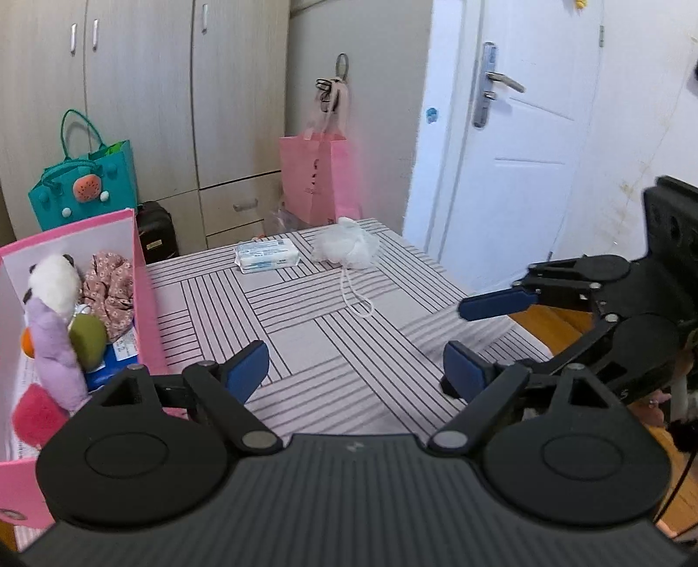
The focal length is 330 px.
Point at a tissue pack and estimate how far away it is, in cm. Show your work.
Position in the image: (267, 257)
Edges: (234, 260), (298, 250)
Size in the image = √((298 - 234)² + (260 - 250)²) = 65 px
Real size ≈ 8.6 cm
Depth = focal length × real size / size in the image = 330 × 8.6 / 65 = 43.7 cm
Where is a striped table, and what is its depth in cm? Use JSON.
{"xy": [332, 345], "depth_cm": 32.5}
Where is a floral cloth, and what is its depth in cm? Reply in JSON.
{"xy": [109, 288], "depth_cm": 28.8}
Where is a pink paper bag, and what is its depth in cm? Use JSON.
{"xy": [321, 179], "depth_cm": 86.4}
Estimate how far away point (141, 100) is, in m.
0.73
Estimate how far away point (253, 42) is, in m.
0.86
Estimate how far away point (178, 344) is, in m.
0.30
